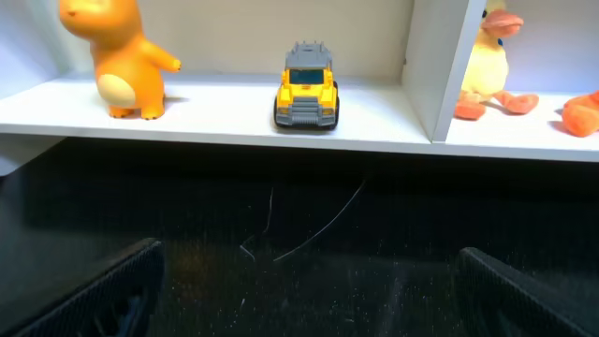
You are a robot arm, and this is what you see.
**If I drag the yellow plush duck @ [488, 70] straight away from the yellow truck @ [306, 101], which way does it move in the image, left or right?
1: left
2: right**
2

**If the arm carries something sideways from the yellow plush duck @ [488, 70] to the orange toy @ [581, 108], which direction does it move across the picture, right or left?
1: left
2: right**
2

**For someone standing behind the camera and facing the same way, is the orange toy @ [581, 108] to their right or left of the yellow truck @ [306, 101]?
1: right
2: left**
1

